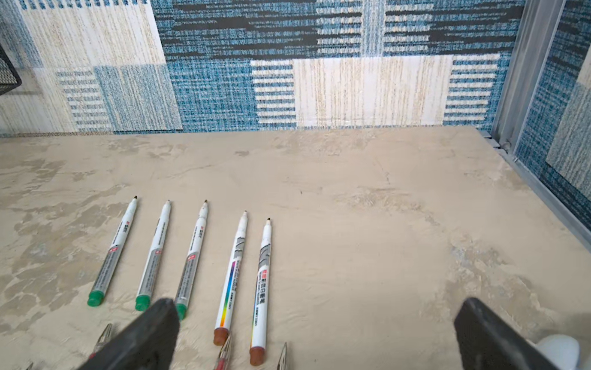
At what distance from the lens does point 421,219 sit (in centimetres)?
30.7

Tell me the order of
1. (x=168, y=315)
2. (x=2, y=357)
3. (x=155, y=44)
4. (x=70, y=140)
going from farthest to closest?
(x=70, y=140) > (x=155, y=44) > (x=2, y=357) > (x=168, y=315)

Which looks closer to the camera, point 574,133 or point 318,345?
point 318,345

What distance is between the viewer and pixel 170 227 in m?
0.33

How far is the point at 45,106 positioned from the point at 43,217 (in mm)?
295

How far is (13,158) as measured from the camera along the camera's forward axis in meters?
0.48

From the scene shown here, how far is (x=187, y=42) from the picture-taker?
1.521ft

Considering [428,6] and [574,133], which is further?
[428,6]

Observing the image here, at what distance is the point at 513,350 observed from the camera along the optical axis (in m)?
0.07

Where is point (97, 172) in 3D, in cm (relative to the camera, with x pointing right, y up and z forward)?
(-27.4, 1.8, 43.0)

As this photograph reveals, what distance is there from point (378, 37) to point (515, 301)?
35.9 cm

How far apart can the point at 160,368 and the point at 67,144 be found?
21.39 inches

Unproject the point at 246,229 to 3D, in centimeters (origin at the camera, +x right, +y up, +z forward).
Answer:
(-5.0, -4.2, 31.8)

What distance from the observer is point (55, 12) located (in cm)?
45.7

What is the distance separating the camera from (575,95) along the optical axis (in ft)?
1.06

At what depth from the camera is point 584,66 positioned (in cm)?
30.8

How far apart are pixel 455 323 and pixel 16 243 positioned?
0.42 m

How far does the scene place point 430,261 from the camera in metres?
0.27

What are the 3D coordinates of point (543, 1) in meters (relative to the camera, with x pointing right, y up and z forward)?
(0.327, 0.226, 0.336)

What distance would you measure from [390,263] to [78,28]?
0.56m

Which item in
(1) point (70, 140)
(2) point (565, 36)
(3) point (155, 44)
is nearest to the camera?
(2) point (565, 36)

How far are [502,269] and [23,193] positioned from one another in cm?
55.9

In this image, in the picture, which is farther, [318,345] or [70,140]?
[70,140]
